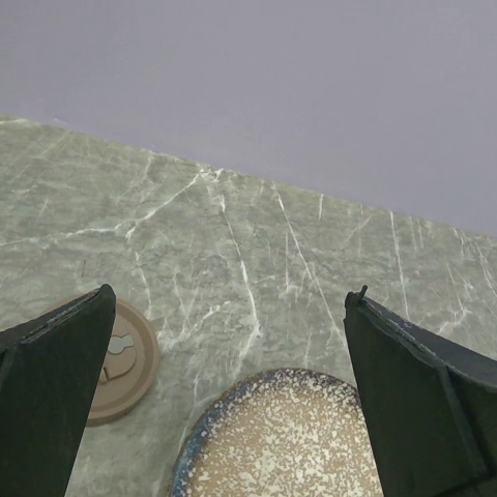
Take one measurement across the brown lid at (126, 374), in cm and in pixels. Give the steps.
Physical span ≈ 9.3 cm
Opposite edges: (117, 417), (141, 315)
Span in the image = √((141 − 117)² + (417 − 315)²) = 105 px
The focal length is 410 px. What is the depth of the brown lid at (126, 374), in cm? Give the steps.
Distance from the camera = focal length × physical span / span in the image = 410 × 9.3 / 105 = 36.3 cm
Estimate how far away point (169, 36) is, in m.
0.461
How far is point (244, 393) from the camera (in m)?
0.389
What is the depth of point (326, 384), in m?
0.432
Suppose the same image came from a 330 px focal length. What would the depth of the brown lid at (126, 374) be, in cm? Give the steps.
Distance from the camera = focal length × physical span / span in the image = 330 × 9.3 / 105 = 29.2 cm
